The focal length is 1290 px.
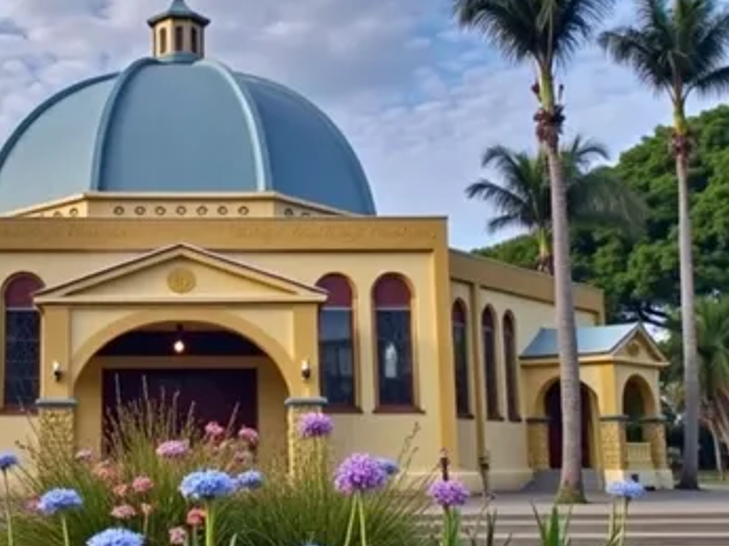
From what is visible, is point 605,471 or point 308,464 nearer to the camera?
point 308,464

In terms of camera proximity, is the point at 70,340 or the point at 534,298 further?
the point at 534,298

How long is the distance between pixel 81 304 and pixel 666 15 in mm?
15032

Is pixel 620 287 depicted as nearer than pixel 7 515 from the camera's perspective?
No

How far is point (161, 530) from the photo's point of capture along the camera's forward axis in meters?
8.74

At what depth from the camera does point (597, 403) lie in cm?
3082

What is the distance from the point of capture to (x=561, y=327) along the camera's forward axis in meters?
25.8

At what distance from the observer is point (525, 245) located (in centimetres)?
5060

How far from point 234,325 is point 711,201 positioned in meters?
26.9

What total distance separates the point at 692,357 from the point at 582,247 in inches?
784

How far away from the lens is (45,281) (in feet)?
84.7

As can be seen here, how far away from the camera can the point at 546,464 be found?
30798 millimetres

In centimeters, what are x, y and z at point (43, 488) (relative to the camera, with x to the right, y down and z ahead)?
(-226, 152, 902)

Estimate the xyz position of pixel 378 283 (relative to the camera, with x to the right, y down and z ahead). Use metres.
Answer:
(0.26, 0.21, 26.90)

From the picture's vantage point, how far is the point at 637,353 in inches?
1255

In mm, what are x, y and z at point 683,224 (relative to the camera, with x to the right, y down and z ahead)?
(7350, -1172, 31159)

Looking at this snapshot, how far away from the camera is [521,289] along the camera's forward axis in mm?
31140

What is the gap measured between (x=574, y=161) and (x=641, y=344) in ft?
17.5

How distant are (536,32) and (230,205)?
7.77 m

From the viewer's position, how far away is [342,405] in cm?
2622

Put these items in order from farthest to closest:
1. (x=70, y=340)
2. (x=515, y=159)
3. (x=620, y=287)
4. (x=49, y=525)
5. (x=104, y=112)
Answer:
(x=620, y=287), (x=515, y=159), (x=104, y=112), (x=70, y=340), (x=49, y=525)

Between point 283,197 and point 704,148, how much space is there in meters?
25.3

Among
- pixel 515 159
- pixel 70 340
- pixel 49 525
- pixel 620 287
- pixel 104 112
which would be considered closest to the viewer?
pixel 49 525
